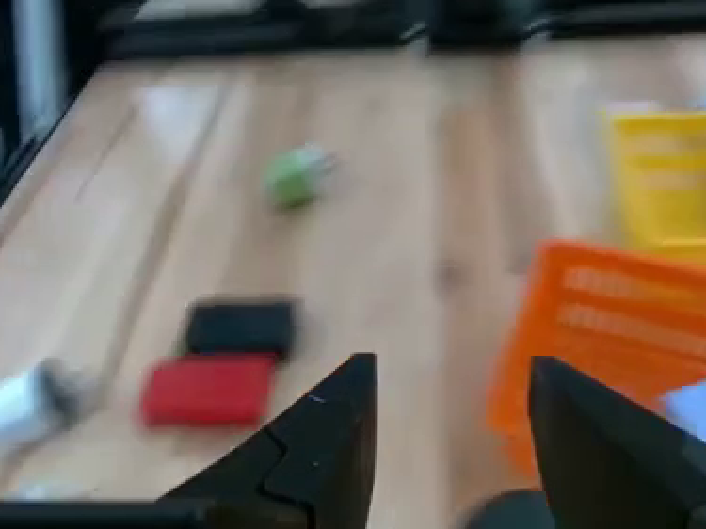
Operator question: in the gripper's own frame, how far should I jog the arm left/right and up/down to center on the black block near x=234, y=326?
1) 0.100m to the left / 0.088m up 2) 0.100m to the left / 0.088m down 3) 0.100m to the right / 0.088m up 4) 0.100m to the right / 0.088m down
2

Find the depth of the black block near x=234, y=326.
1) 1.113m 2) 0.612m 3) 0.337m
3

